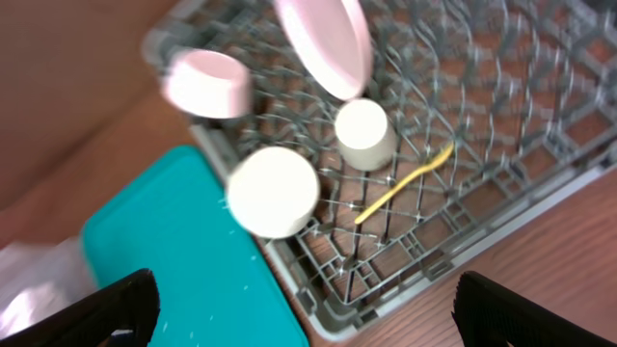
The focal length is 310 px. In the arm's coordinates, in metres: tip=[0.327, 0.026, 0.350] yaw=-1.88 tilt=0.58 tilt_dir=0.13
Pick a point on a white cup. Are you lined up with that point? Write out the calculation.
White cup: at (362, 128)
Where the gripper would land: (375, 220)
Error right in the image ≈ -0.006 m
Error up in the image ≈ 0.106 m
Image right, in the arm's axes = (cos(yaw), sin(yaw)) = (cos(-1.88), sin(-1.88)) = (-0.304, -0.953)
Image up, in the arm's axes = (-sin(yaw), cos(yaw)) = (0.953, -0.304)
Move = error right × image right + error up × image up = -0.006 × (-0.304, -0.953) + 0.106 × (0.953, -0.304) = (0.103, -0.027) m
Goal = tip + move = (0.327, 0.026) + (0.103, -0.027) = (0.430, -0.001) m
Distance to move = √(0.103² + (-0.027)²) = 0.106 m
Lined up (within 0.02 m)? 0.106 ≥ 0.02, so no
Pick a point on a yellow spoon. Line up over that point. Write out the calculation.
Yellow spoon: at (442, 157)
Where the gripper would land: (375, 220)
Error right in the image ≈ 0.085 m
Error up in the image ≈ 0.082 m
Image right, in the arm's axes = (cos(yaw), sin(yaw)) = (cos(-1.88), sin(-1.88)) = (-0.304, -0.953)
Image up, in the arm's axes = (-sin(yaw), cos(yaw)) = (0.953, -0.304)
Move = error right × image right + error up × image up = 0.085 × (-0.304, -0.953) + 0.082 × (0.953, -0.304) = (0.052, -0.106) m
Goal = tip + move = (0.327, 0.026) + (0.052, -0.106) = (0.379, -0.080) m
Distance to move = √(0.052² + (-0.106)²) = 0.118 m
Lined up to begin with (within 0.02 m)? 0.118 ≥ 0.02, so no
